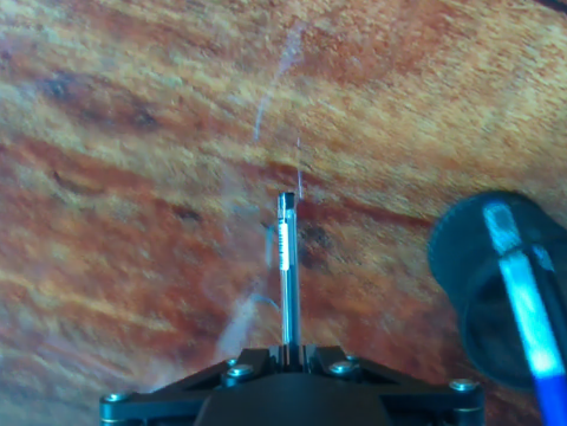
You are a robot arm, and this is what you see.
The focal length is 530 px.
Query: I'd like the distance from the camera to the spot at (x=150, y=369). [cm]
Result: approximately 40.5 centimetres
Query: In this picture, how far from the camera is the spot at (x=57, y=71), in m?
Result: approximately 0.339 metres
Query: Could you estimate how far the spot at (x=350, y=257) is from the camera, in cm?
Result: approximately 36.8 centimetres
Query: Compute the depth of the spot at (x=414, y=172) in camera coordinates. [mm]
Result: approximately 346 millimetres
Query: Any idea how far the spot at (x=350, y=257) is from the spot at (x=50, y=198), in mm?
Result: approximately 207 millimetres
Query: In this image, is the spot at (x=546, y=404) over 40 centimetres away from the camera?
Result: no
